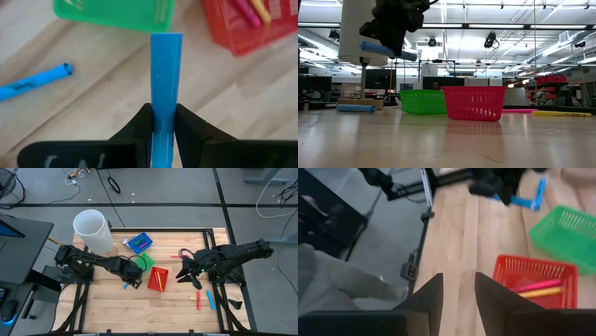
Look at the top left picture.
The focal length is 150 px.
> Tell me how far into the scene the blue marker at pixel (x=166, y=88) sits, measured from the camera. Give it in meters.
Estimated at 0.086 meters.
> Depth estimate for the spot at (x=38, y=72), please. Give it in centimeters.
Maybe 20.3 centimeters.
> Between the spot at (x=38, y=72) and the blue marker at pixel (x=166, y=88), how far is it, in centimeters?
Looks like 20.0 centimeters.
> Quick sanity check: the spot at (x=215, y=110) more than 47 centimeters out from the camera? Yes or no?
No
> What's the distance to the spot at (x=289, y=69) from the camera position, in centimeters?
Approximately 25.8 centimeters.
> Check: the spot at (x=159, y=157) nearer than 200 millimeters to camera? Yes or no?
Yes
